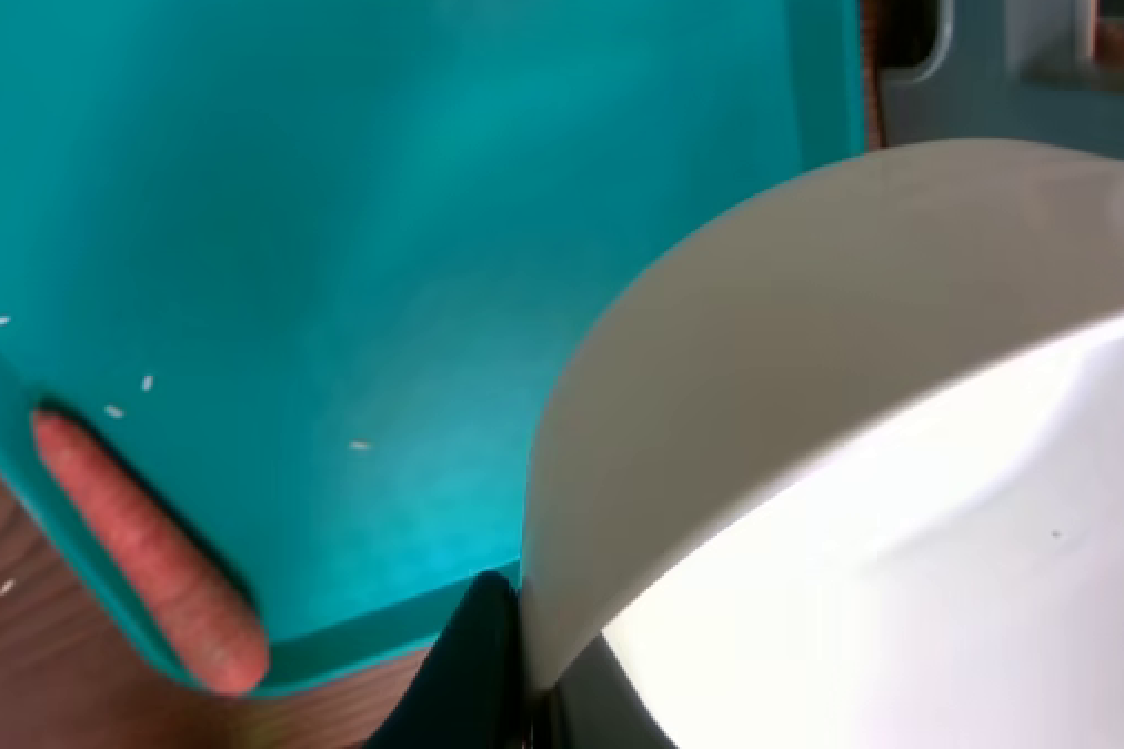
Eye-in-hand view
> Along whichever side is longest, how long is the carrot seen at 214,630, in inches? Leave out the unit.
4.9
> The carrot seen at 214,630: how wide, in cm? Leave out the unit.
2.3
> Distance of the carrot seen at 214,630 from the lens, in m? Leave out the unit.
0.260
